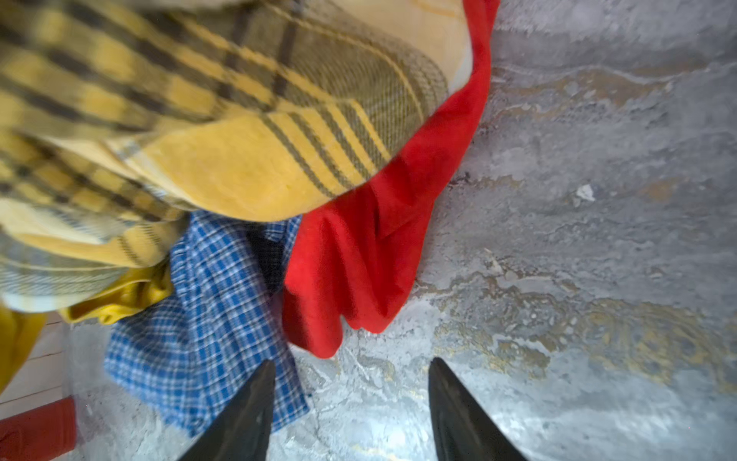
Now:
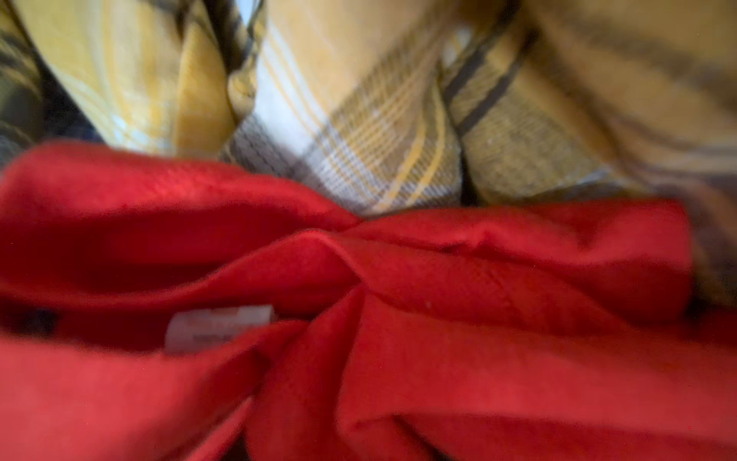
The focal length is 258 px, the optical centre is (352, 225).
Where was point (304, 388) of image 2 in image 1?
moved
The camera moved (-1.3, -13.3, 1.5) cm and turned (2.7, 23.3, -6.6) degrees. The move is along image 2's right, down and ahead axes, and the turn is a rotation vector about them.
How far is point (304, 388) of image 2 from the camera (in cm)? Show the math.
In image 1: it moved, so can't triangulate
Depth by eye: about 5.1 cm
